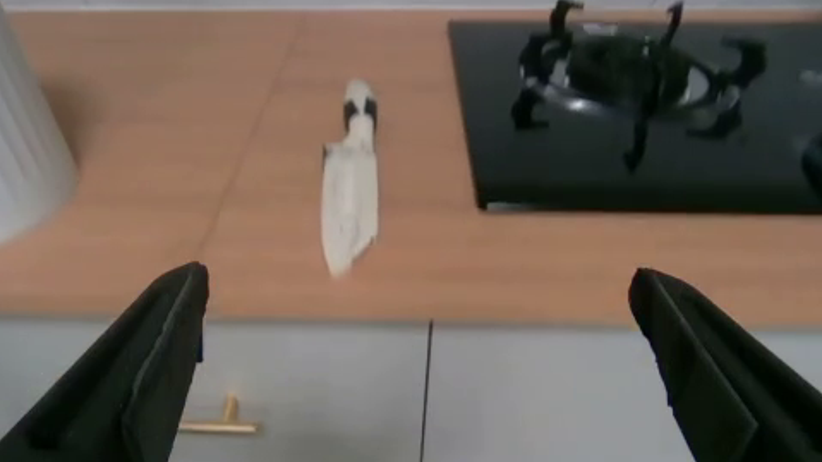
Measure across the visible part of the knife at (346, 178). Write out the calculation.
True span ≈ 3.7 cm
Edges: (323, 178), (376, 178)
Apparent span = 376 - 323 = 53 px
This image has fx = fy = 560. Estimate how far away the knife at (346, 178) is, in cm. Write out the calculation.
Distance from the camera = focal length * true span / apparent span = 560 * 3.7 / 53 = 39.1 cm
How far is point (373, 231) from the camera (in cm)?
36.0
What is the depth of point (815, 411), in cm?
8.0
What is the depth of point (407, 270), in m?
0.360
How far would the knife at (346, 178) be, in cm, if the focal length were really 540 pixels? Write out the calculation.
Distance from the camera = focal length * true span / apparent span = 540 * 3.7 / 53 = 37.7 cm
